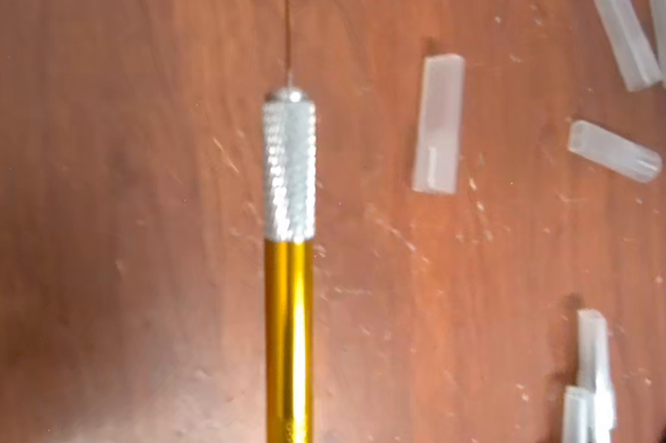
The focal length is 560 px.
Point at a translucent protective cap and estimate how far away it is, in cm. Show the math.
Position in the image: (442, 66)
Edges: (433, 192), (445, 55)
Span in pixels = √((445 − 433)² + (192 − 55)²) = 138 px
Actual span ≈ 4.3 cm
Distance from the camera = focal length × actual span ÷ span in pixels = 560 × 4.3 ÷ 138 = 17.4 cm
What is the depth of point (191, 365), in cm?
14.4
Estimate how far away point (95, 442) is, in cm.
13.3
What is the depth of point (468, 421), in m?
0.192
